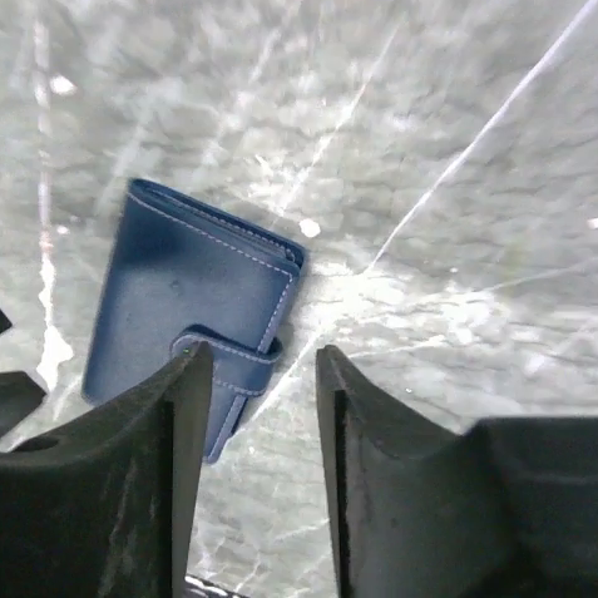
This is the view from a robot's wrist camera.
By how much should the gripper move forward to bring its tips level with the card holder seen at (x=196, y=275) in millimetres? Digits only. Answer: 44
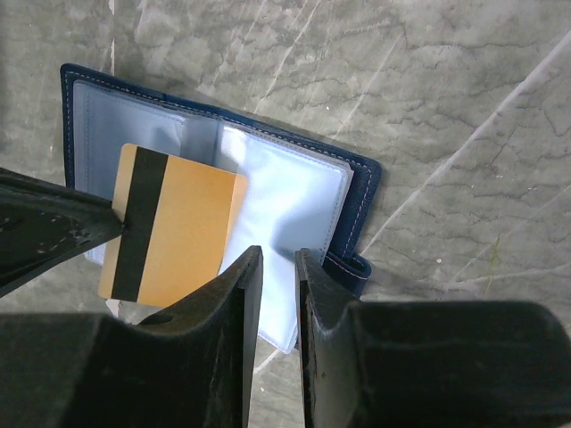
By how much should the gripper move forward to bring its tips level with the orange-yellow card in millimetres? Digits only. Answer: 20
